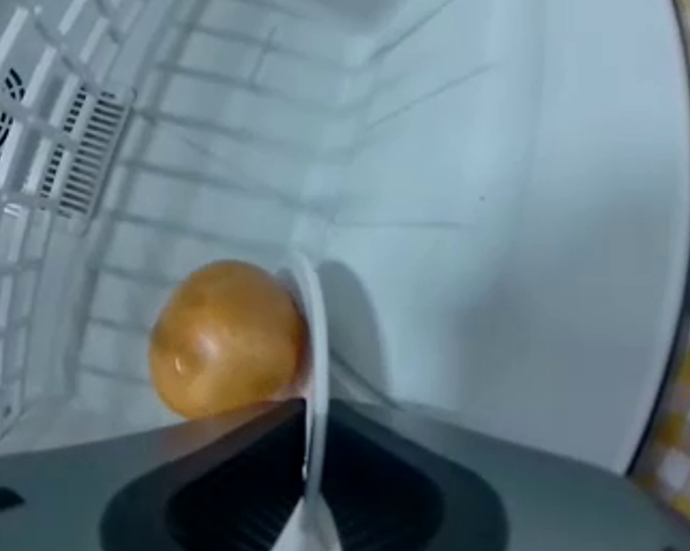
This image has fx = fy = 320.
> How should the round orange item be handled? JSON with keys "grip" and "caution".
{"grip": "gently, around its sides", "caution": "avoid squeezing hard, and keep it from rolling away"}
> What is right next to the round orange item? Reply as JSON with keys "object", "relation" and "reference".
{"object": "thin white curved item", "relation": "next to", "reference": "round orange item"}
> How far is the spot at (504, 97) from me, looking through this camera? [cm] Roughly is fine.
10 centimeters.
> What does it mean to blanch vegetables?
Boil briefly, then cool in ice water.
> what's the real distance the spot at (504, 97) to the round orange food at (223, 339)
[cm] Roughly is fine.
13 centimeters.
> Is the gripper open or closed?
The gripper looks closed on a thin white object.
